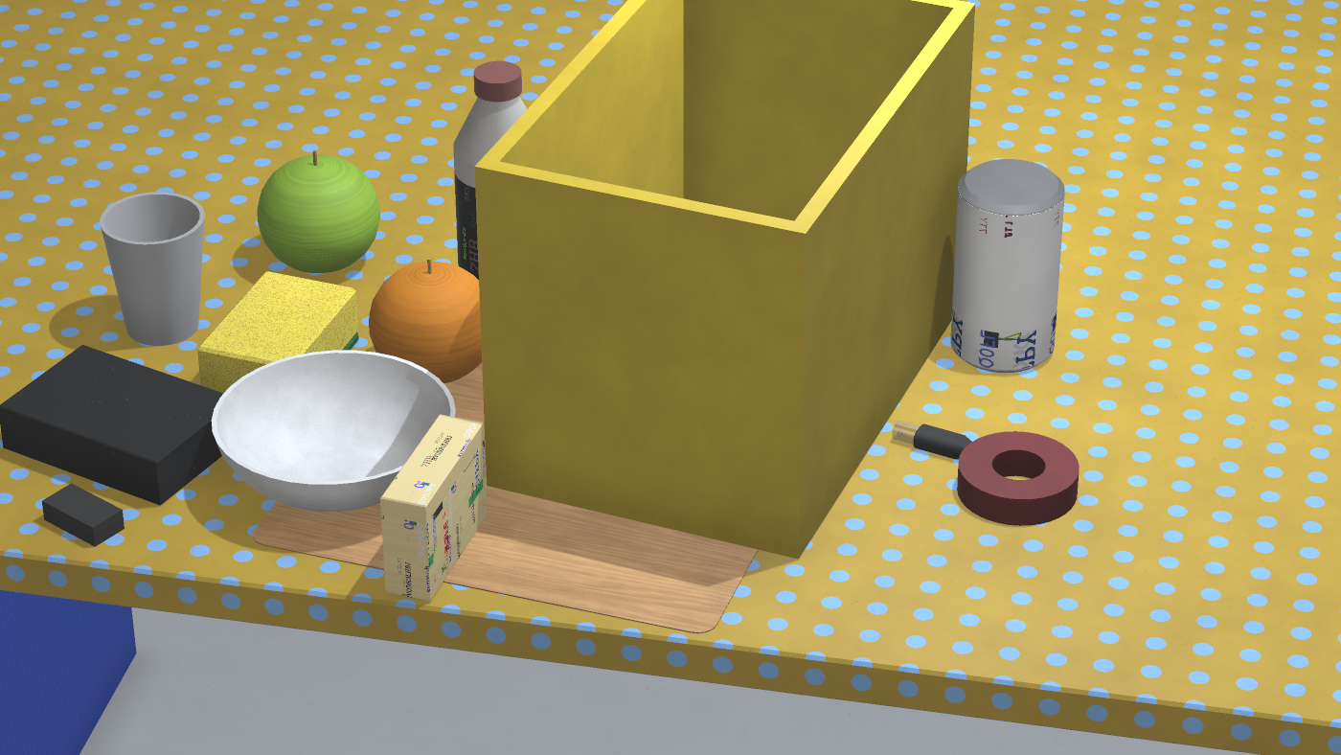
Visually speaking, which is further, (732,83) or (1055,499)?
(732,83)

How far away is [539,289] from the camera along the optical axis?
200.7 cm

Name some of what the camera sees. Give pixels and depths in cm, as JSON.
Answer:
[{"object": "box", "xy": [114, 423], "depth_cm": 210.0}, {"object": "block", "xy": [82, 514], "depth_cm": 205.2}]

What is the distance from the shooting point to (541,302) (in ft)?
6.60

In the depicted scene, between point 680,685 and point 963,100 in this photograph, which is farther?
point 680,685

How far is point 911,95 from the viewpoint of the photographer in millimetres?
2057

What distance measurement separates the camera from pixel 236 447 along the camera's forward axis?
6.868ft

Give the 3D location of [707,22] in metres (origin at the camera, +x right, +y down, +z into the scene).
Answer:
(0.023, -0.225, 2.218)

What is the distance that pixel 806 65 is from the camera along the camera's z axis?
220.6 centimetres

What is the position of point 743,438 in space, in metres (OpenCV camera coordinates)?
(0.042, 0.035, 2.005)

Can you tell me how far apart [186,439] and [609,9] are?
26.45 inches

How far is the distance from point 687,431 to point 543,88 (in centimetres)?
56.8

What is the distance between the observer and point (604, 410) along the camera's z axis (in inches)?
80.07

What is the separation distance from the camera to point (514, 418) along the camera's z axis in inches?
81.23

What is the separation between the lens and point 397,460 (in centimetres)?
211.3

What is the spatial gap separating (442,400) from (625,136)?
20.6 centimetres

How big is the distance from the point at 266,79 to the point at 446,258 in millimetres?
292

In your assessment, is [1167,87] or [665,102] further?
[1167,87]
